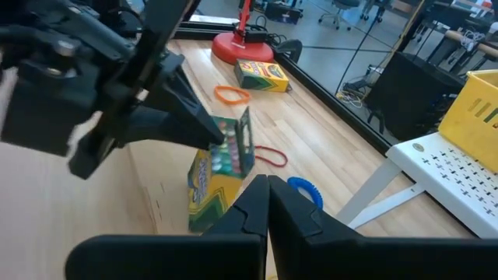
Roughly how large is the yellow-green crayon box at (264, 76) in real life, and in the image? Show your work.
Actual span: about 10.6 cm
Opposite edges: (235, 73), (288, 79)
Span in pixels = sqrt((288 - 235)^2 + (79 - 73)^2) = 53 px
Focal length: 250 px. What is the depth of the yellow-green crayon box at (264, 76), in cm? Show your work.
Depth = focal length * actual span / span in pixels = 250 * 10.6 / 53 = 50.0 cm
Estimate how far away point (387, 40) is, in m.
4.13
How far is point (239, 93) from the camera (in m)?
0.47
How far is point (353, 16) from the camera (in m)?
4.74
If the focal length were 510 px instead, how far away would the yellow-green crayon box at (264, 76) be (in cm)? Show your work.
Depth = focal length * actual span / span in pixels = 510 * 10.6 / 53 = 102.0 cm
